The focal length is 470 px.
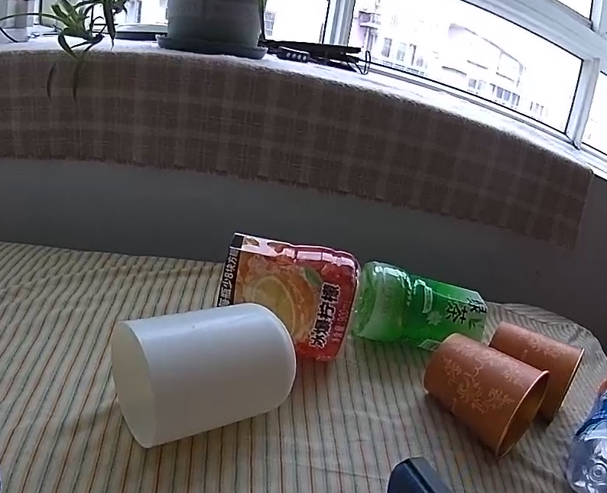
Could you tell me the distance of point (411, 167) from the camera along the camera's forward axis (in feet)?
1.867

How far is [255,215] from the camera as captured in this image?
0.562 meters

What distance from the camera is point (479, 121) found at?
1.847 feet

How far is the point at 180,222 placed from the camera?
21.60 inches

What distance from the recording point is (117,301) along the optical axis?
1.208 feet

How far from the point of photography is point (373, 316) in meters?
0.380

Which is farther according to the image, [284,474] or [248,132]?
[248,132]

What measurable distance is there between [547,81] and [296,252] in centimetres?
145.8

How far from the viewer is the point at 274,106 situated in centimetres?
51.2

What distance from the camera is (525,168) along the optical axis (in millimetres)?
591

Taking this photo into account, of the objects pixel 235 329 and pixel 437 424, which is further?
pixel 437 424

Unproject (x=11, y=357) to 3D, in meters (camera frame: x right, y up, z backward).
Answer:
(-0.202, -0.074, -0.277)

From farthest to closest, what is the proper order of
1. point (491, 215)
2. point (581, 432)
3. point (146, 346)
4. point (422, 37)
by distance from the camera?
point (422, 37)
point (491, 215)
point (581, 432)
point (146, 346)

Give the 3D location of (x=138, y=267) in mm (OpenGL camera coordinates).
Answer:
(-153, -18, -421)

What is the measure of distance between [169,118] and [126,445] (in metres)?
0.366

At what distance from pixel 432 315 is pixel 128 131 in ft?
1.208

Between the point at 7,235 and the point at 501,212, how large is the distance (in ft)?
2.143

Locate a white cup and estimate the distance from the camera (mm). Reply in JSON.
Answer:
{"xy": [203, 372], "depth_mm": 236}
